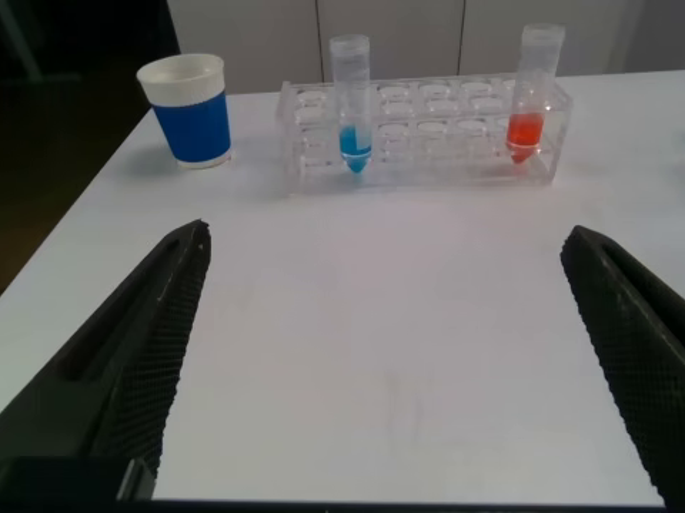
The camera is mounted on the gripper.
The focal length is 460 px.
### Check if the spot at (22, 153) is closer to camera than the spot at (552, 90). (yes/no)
no

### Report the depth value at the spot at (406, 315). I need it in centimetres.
30 cm

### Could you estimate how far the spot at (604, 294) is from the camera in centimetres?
10 cm

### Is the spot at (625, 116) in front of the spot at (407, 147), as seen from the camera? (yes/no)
no

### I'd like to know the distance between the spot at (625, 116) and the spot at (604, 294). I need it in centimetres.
50 cm

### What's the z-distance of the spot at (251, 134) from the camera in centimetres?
51 cm

